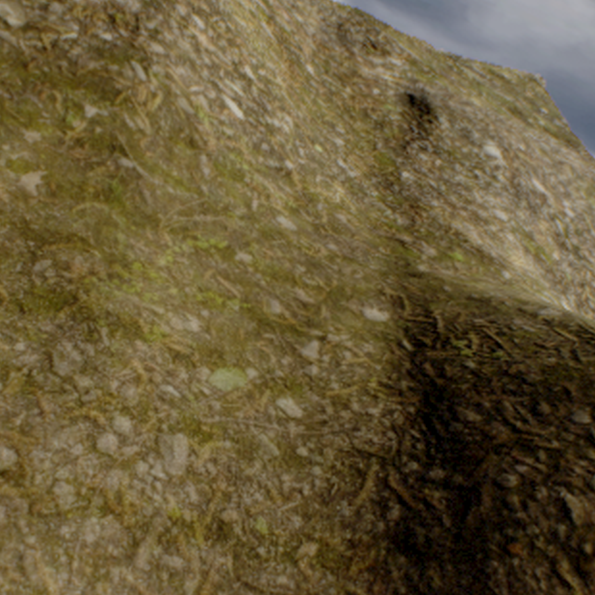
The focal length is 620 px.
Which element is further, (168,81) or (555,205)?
(555,205)

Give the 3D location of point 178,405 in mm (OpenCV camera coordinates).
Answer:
(-3988, 3605, 19831)

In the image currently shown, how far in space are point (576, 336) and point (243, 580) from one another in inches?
656

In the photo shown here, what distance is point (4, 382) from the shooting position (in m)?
17.6

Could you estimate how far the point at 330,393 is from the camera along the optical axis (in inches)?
898

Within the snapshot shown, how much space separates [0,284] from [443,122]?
3972cm

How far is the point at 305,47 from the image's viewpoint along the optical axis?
165 ft

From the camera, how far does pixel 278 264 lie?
1089 inches

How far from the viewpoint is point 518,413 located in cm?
2237

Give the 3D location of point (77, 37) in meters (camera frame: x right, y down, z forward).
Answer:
(-10.84, -12.59, 30.46)

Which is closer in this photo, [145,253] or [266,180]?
[145,253]

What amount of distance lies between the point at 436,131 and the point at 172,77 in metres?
24.4

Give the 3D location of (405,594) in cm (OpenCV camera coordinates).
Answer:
(314, 880, 1788)

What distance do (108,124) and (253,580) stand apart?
20.1m

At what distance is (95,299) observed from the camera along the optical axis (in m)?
20.8

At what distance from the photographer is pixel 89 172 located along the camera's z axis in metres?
25.1

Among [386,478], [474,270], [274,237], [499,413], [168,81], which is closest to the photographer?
[386,478]

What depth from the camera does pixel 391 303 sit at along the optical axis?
28012mm

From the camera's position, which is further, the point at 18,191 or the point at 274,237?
the point at 274,237

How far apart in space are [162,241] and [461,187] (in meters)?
26.2

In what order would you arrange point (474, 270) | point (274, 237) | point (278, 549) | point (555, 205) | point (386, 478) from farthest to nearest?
point (555, 205) > point (474, 270) > point (274, 237) > point (386, 478) > point (278, 549)

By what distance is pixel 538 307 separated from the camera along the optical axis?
1124 inches

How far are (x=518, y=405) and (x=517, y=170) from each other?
32.0 meters
